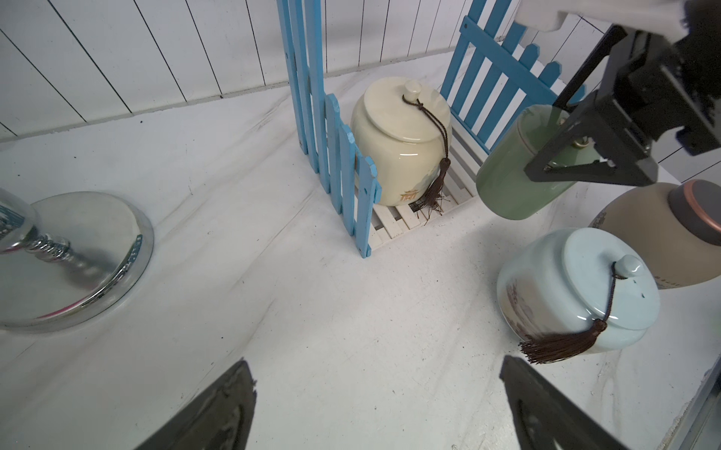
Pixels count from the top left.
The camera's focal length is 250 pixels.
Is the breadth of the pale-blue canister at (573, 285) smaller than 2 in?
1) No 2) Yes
1) No
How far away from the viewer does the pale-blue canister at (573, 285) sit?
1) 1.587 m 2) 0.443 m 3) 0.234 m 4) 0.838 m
3) 0.234 m
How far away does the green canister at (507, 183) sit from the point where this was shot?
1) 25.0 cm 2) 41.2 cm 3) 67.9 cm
1) 25.0 cm
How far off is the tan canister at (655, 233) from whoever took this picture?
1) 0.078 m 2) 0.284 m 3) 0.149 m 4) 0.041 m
2) 0.284 m
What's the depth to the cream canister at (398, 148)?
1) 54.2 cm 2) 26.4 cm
2) 26.4 cm
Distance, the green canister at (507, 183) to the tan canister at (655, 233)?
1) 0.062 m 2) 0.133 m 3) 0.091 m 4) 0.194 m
4) 0.194 m
